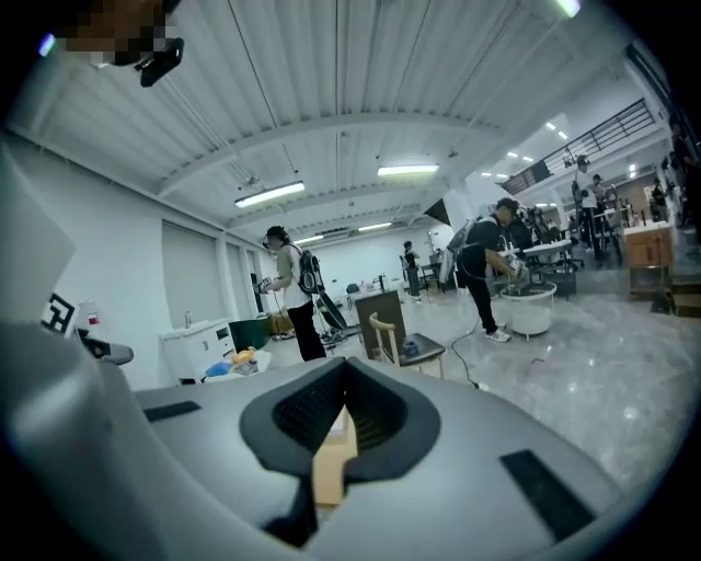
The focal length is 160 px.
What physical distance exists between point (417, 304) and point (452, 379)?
3.042 m

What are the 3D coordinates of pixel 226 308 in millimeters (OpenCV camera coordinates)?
(-2697, 691, 3147)

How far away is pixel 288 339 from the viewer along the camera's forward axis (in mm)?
3381

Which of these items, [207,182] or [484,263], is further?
[207,182]

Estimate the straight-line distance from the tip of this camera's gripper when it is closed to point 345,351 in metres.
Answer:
2.349

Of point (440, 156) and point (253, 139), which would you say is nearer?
point (253, 139)

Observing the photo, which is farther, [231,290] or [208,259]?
[231,290]

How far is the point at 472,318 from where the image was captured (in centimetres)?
213.9

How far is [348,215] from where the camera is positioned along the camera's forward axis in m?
4.698

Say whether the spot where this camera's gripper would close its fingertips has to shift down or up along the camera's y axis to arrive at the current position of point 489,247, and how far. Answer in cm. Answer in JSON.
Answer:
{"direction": "up", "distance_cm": 34.0}

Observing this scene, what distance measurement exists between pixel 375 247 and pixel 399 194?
1640mm

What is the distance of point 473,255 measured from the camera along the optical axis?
1406 millimetres

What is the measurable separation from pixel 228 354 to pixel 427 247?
18.799ft

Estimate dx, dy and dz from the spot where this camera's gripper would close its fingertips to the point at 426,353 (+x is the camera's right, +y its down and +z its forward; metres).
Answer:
(0.501, 0.430, 0.833)

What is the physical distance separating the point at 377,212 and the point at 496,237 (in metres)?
3.881

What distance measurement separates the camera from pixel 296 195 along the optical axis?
10.440 ft

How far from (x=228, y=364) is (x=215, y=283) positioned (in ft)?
6.990

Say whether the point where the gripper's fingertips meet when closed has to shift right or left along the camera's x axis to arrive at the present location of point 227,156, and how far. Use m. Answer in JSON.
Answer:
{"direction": "left", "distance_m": 1.400}

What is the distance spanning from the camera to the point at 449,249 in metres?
1.704

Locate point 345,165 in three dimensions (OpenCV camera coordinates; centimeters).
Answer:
(-5.1, -195.3, 259.6)

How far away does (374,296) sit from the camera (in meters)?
1.687

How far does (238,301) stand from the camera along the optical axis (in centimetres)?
371.6

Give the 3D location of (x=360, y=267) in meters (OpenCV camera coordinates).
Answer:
(0.360, -0.271, 4.807)

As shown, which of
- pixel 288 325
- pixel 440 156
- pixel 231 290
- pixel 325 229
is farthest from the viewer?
pixel 325 229

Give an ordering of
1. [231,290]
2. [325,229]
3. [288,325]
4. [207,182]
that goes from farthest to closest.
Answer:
[325,229] > [288,325] > [231,290] > [207,182]

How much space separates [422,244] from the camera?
5022mm

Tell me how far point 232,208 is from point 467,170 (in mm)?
5188
